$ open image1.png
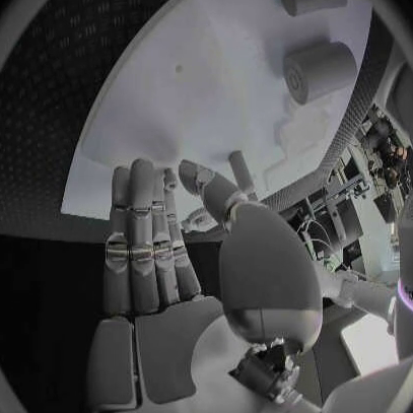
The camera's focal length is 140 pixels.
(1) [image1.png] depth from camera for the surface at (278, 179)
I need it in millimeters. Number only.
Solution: 280
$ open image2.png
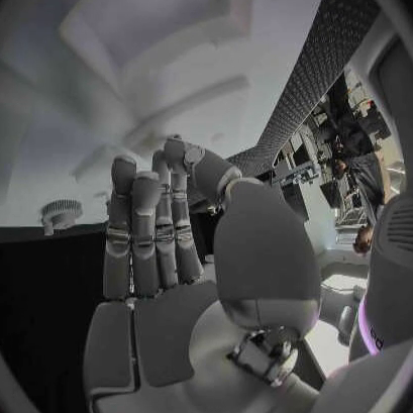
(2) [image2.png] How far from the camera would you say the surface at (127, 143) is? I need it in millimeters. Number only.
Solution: 104
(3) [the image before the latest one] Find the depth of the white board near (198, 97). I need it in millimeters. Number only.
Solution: 88
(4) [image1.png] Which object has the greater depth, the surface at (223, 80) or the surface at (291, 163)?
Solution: surface at (291, 163)
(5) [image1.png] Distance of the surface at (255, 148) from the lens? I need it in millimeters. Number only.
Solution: 164
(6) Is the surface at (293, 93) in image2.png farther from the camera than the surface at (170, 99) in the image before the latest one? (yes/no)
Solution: Yes.
